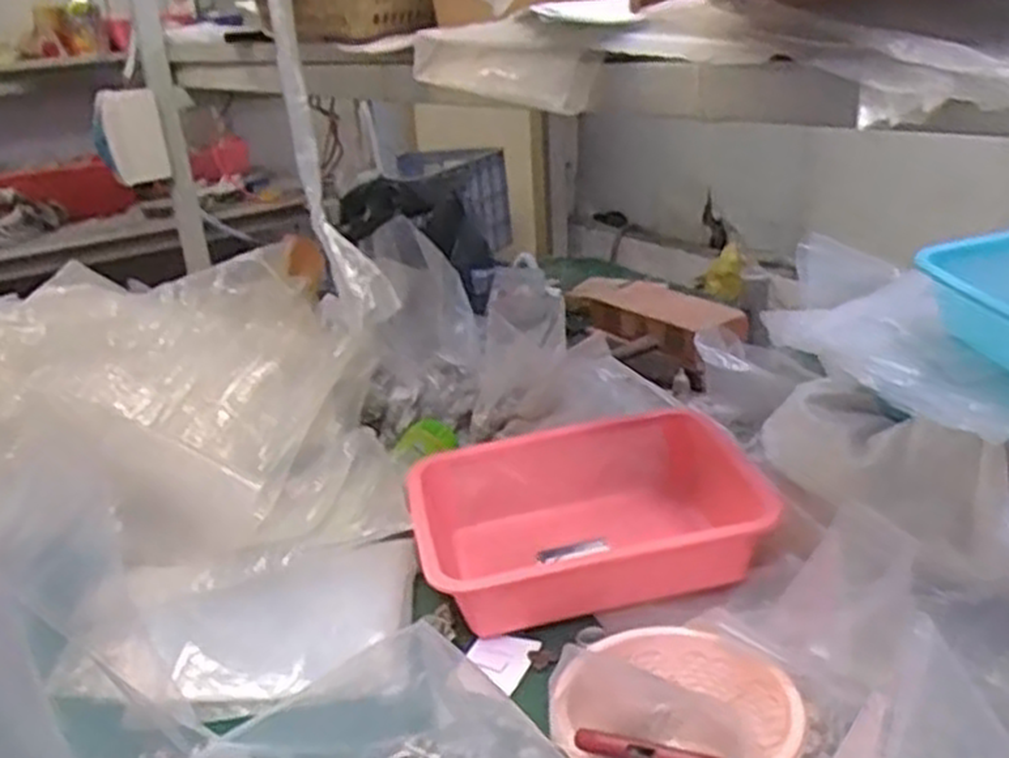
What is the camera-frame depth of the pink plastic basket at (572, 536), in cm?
85.6
